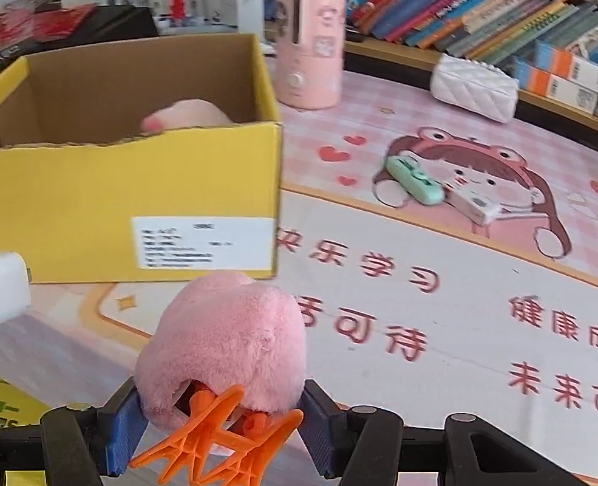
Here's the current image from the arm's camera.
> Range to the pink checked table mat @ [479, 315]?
12 in
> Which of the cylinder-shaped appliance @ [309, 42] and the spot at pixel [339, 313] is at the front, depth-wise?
the spot at pixel [339, 313]
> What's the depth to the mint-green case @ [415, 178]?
16 in
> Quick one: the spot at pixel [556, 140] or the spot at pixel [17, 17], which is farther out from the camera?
the spot at pixel [17, 17]
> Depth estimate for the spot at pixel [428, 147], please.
20 in
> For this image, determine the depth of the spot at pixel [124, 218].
11 in
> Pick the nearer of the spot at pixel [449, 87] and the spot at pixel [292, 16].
the spot at pixel [292, 16]
